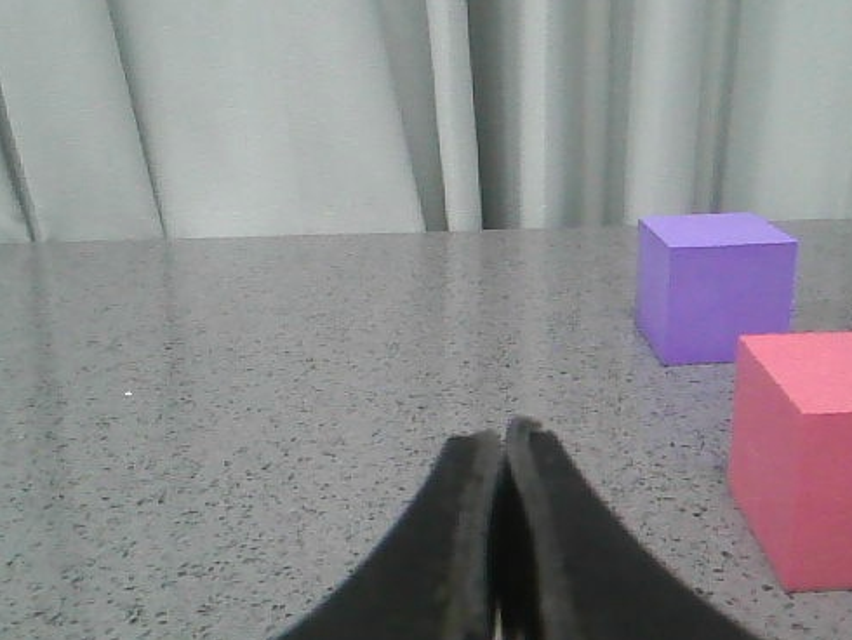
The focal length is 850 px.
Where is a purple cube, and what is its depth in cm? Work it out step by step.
Position in the image: (715, 286)
Edges: (639, 288), (793, 288)
Apparent size = 793 − 639 = 154 px
Real size ≈ 7.7 cm
Distance from the camera = focal length × real size / apparent size = 850 × 7.7 / 154 = 42.5 cm
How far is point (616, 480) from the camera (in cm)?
31.4
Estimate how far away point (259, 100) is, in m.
0.631
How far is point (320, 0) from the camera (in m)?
0.608
